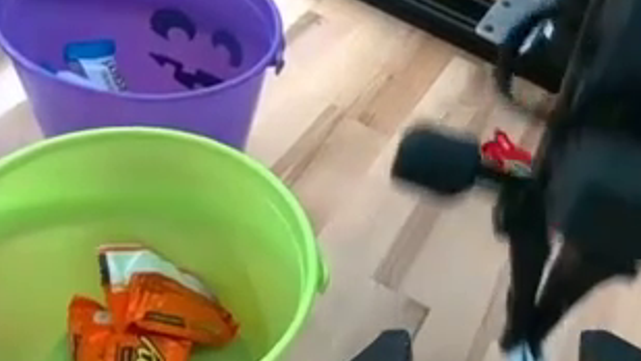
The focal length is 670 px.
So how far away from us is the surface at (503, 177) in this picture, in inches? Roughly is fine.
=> 13 in.
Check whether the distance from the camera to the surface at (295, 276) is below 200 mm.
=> No.
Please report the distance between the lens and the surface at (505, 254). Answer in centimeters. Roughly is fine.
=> 46 cm.
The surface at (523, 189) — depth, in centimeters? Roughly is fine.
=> 32 cm.
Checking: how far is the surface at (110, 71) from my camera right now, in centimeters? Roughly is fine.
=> 46 cm.
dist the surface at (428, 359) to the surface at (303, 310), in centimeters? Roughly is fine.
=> 15 cm.
